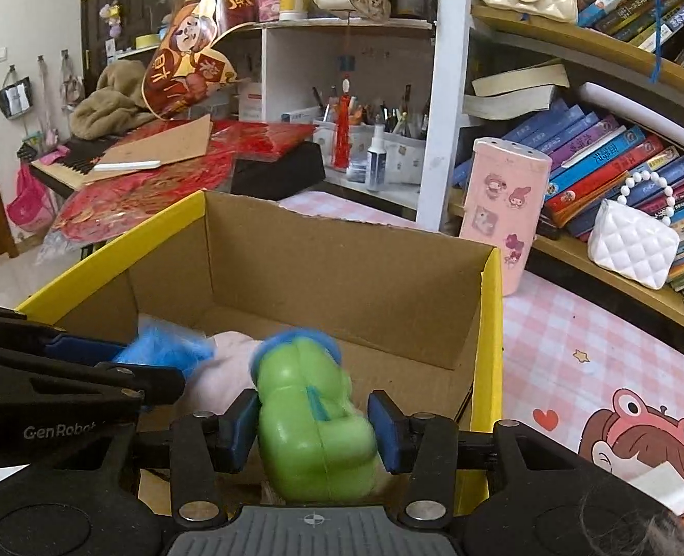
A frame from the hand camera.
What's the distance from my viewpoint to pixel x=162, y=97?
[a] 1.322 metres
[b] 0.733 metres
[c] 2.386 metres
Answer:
[b] 0.733 metres
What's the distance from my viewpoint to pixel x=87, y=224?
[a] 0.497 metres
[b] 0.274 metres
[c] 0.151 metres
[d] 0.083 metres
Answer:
[a] 0.497 metres
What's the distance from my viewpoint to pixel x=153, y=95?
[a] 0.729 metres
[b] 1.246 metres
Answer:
[a] 0.729 metres
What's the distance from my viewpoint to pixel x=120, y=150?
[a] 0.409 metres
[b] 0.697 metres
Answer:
[b] 0.697 metres
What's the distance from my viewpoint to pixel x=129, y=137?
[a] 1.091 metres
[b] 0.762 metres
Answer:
[b] 0.762 metres
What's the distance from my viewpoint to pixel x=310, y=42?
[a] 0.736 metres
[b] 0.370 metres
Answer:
[a] 0.736 metres
